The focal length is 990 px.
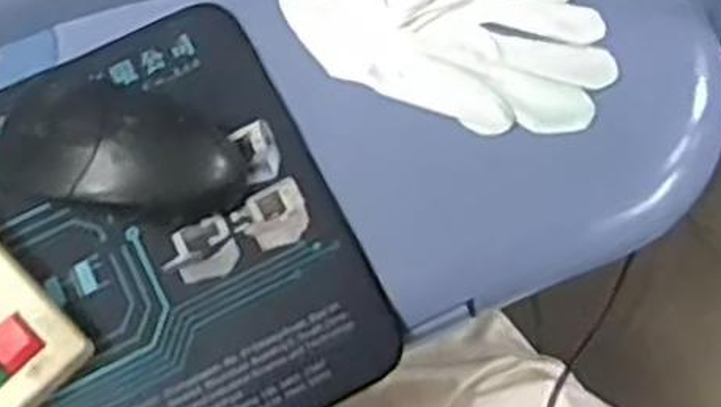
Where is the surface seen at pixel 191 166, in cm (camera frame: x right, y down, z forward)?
(-7.6, -1.7, 44.2)

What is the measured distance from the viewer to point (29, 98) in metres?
0.464

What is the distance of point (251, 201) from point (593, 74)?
0.574ft

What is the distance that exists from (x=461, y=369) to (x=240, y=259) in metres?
0.227

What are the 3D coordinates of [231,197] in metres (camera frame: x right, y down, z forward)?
(-0.060, -0.003, 0.452)

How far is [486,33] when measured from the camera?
0.482 m

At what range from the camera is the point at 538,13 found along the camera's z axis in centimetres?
48.6

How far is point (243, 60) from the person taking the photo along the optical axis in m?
0.479

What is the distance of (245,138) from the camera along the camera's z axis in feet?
1.521

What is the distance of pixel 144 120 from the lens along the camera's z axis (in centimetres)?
43.3

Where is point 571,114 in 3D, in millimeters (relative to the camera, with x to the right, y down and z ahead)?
(100, -42, 470)

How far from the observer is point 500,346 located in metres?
0.658

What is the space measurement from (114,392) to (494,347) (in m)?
0.298

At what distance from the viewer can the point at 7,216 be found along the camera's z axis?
1.469ft

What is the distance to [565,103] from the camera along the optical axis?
1.542ft

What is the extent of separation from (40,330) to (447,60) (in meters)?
0.223

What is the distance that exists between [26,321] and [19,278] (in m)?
0.019

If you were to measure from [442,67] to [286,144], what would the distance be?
0.275 ft
